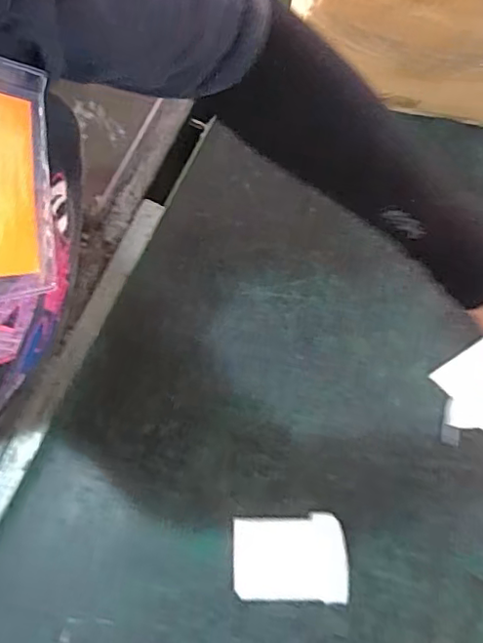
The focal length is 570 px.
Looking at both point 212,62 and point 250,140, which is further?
point 250,140

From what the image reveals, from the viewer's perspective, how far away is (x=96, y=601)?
699 mm

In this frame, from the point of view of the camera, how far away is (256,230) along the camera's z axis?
710 mm

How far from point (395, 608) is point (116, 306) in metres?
0.434

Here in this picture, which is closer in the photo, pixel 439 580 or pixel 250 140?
pixel 250 140

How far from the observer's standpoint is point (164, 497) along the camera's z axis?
704 millimetres

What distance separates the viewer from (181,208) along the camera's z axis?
709 millimetres

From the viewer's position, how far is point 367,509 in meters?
0.721

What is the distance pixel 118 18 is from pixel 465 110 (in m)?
0.576

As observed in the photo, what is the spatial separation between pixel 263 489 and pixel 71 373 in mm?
251

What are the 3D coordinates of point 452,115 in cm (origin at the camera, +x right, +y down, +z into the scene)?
(27.6, -27.1, 70.6)

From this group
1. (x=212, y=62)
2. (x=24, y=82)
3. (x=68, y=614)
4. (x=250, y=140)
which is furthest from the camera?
(x=68, y=614)

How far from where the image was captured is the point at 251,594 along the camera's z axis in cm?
66.3

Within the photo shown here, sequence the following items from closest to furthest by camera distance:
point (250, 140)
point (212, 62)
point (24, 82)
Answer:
point (24, 82)
point (212, 62)
point (250, 140)

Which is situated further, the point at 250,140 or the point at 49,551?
the point at 49,551

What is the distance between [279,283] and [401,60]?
11.77 inches

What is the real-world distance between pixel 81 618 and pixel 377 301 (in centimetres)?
46.1

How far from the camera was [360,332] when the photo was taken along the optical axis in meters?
0.723

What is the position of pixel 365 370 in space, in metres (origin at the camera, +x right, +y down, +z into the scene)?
(0.145, 0.042, 0.723)

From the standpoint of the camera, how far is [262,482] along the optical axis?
28.10 inches

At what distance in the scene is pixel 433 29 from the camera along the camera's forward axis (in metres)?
0.495

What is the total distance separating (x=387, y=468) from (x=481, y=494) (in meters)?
0.104

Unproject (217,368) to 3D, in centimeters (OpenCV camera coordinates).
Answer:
(-3.0, 4.1, 71.4)
